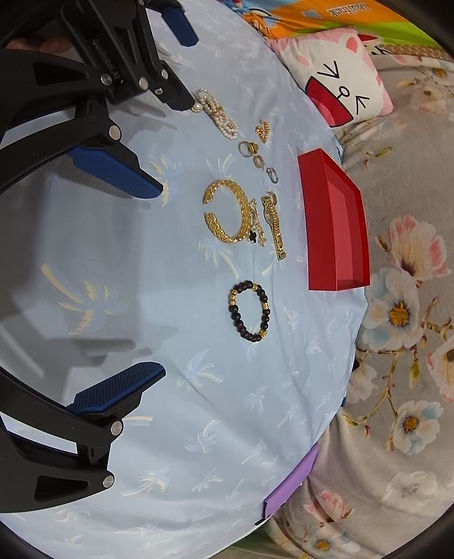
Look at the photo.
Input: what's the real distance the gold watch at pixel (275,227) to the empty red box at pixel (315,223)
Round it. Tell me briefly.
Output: About 0.11 m.
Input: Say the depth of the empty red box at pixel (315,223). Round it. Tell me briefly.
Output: Roughly 0.31 m.
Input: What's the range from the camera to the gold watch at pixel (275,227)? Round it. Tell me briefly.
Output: 0.25 m.
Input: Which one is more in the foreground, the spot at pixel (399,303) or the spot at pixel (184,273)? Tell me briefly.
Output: The spot at pixel (184,273) sits closer.
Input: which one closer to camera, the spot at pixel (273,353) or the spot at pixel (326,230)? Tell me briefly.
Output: The spot at pixel (273,353) is in front.
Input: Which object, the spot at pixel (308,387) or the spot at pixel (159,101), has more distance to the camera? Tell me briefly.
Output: The more distant is the spot at pixel (308,387).
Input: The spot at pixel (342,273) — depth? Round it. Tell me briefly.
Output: Roughly 0.42 m from the viewpoint.
